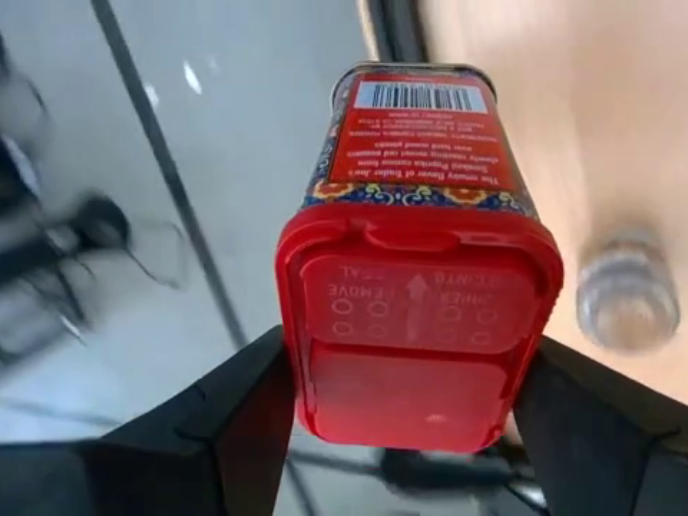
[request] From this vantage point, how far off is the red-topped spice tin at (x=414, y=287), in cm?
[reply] Roughly 7 cm.
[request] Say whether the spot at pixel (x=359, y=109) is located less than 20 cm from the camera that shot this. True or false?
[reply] true
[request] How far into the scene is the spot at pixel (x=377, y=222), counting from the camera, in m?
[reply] Close to 0.07 m.
